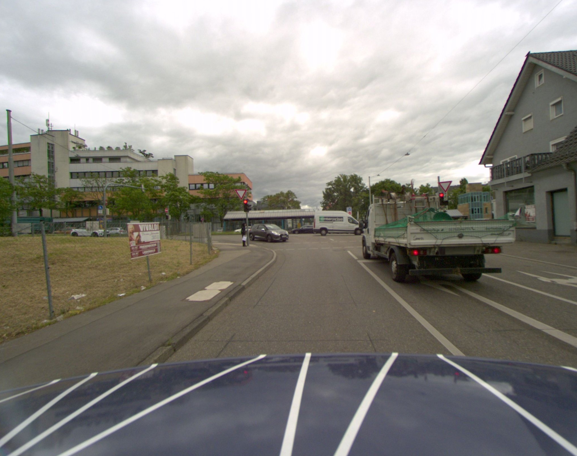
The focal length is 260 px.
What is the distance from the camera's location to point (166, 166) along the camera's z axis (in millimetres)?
66260

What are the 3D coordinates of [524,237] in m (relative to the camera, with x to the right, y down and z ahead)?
(12.29, 0.52, 12.33)

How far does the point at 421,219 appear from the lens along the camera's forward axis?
745 centimetres

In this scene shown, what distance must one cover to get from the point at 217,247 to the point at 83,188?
61.1 metres

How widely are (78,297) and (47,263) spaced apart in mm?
3387

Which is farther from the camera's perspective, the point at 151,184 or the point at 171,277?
the point at 151,184

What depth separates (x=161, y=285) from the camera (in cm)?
715

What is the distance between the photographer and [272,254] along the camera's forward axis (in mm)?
13210

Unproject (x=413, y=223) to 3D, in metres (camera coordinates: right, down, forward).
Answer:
(3.89, -0.13, 7.60)

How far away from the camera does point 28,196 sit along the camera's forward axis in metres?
55.6

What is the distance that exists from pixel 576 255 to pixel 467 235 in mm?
8612

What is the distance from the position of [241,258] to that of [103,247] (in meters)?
6.13

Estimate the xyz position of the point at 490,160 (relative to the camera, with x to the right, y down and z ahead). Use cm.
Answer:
(1719, -571, 2028)

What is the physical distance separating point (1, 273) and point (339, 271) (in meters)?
9.08

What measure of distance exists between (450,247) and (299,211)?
4564cm

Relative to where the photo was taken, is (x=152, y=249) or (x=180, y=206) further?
(x=180, y=206)

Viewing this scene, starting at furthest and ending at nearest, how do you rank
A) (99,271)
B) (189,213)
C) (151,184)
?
(189,213)
(151,184)
(99,271)

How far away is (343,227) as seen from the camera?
27236 mm

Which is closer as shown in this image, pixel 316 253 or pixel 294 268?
pixel 294 268

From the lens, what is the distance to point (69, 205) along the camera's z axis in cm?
5803

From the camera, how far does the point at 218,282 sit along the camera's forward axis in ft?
23.8

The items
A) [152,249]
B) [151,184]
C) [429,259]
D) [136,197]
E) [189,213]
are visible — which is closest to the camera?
[429,259]

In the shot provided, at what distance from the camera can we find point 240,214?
50220 mm
